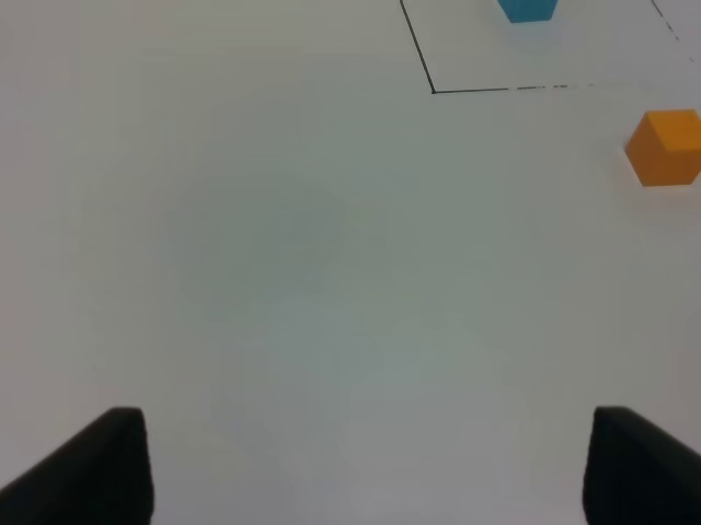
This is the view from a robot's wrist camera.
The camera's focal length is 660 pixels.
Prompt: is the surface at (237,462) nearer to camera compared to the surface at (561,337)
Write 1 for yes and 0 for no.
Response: 1

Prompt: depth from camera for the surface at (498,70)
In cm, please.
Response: 53.5 centimetres

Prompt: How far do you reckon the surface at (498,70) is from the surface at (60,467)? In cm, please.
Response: 49.9 centimetres

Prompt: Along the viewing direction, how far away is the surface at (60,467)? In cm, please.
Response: 10.0 centimetres

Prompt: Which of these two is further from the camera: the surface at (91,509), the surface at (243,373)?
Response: the surface at (243,373)

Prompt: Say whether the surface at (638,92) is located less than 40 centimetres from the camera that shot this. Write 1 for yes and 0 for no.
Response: 0

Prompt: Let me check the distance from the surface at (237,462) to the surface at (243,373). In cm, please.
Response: 4.8 centimetres

